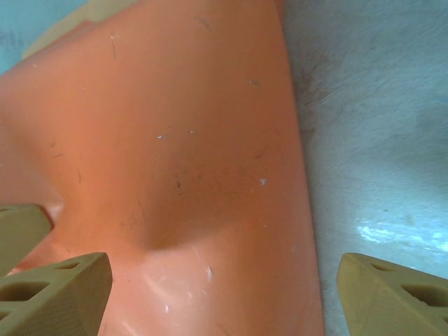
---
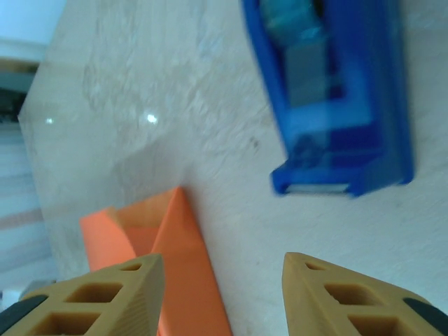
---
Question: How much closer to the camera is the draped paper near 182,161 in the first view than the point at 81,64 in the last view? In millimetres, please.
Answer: 327 mm

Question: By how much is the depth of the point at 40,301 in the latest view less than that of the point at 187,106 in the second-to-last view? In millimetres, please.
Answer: 39 mm

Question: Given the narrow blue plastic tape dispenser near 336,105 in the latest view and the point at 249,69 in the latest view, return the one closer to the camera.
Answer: the narrow blue plastic tape dispenser near 336,105 in the latest view

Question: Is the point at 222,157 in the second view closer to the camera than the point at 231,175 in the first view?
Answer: no

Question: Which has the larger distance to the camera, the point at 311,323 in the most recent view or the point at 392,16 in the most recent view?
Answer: the point at 392,16 in the most recent view

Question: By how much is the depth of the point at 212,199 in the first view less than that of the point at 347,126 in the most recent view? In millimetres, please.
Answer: 24 mm

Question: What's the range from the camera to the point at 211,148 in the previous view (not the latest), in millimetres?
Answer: 103 mm

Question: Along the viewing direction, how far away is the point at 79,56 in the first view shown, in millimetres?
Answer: 112 mm

